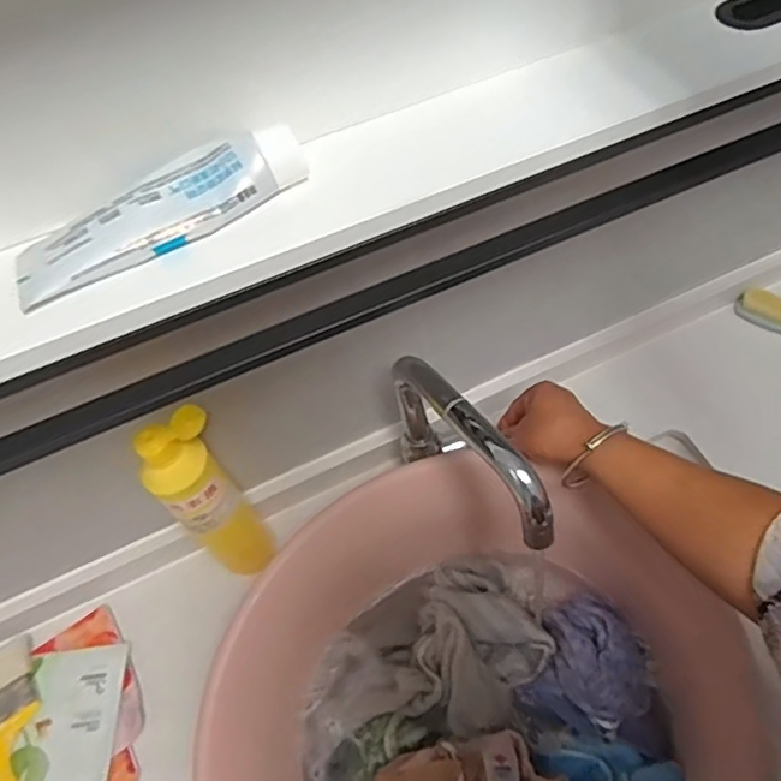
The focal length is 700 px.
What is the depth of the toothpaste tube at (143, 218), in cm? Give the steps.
Edges: (16, 284), (299, 142)
True size ≈ 17.1 cm
Size in the image = sqrt((299 - 16)^2 + (284 - 142)^2) = 317 px
Distance = focal length * true size / size in the image = 700 * 17.1 / 317 = 37.8 cm
